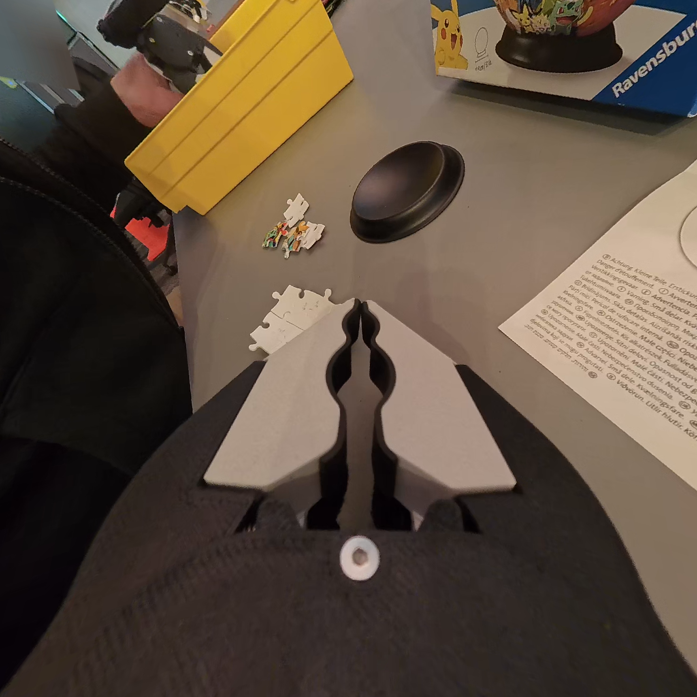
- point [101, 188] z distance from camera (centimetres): 43.6
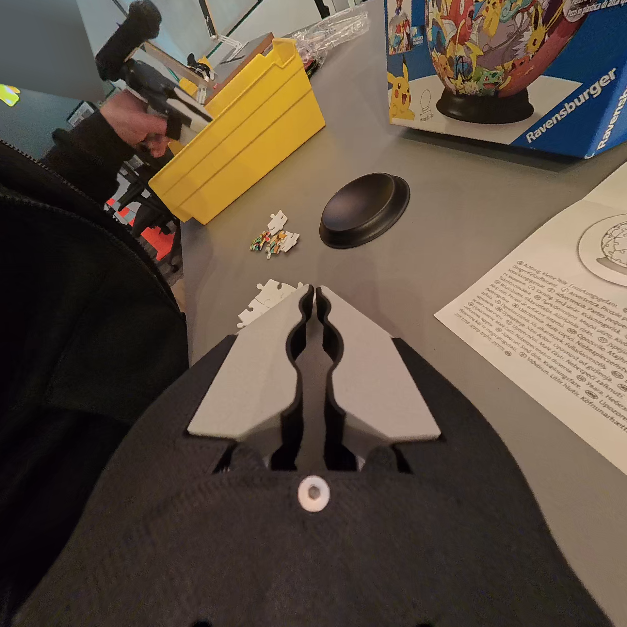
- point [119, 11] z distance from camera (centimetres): 317.8
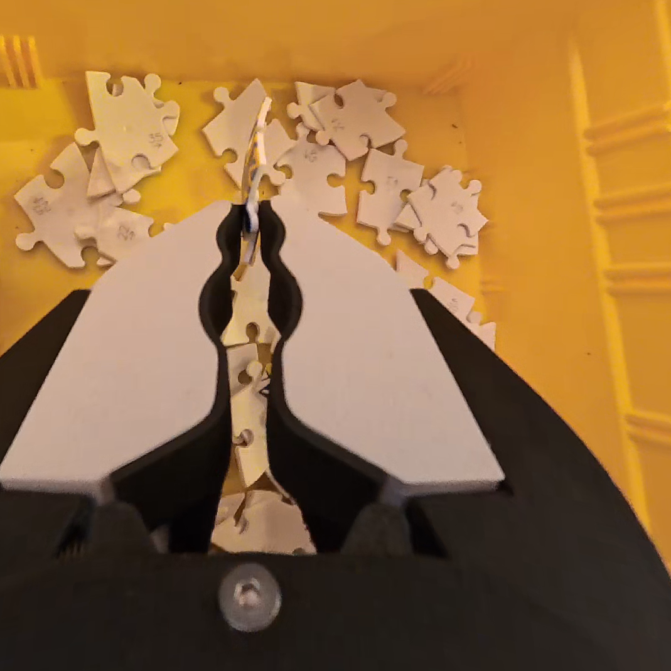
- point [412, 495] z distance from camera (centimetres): 6.9
